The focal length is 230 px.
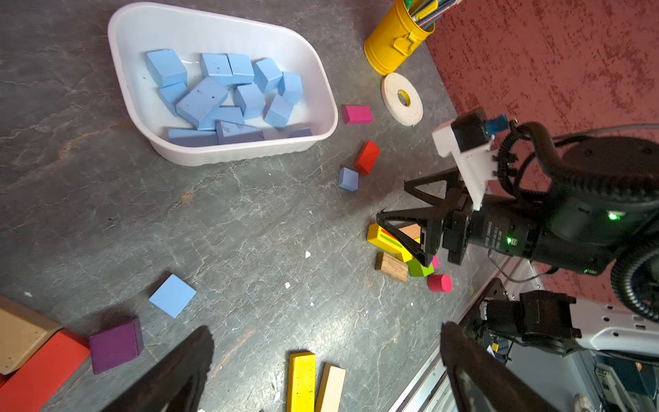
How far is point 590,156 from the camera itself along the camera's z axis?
0.567ft

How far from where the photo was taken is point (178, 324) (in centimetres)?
24.2

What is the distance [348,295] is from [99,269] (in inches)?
11.50

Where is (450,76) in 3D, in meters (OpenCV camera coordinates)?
(0.372, -0.361, 0.698)

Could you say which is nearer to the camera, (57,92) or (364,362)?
(57,92)

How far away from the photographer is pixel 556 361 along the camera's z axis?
59.6 cm

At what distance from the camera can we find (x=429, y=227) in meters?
0.239

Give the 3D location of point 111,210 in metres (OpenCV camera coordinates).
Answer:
(-0.222, 0.007, 0.237)

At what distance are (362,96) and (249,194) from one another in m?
0.313

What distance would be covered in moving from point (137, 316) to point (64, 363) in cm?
5.1

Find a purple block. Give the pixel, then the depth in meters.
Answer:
(114, 344), 0.194 meters

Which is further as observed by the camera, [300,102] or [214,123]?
[300,102]

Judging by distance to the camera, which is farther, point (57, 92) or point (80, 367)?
point (57, 92)

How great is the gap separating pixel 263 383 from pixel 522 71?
808mm

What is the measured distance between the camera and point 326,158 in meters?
0.394

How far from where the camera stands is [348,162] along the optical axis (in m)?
0.416

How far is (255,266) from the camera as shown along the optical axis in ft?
0.966

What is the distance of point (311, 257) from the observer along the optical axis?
1.101 feet
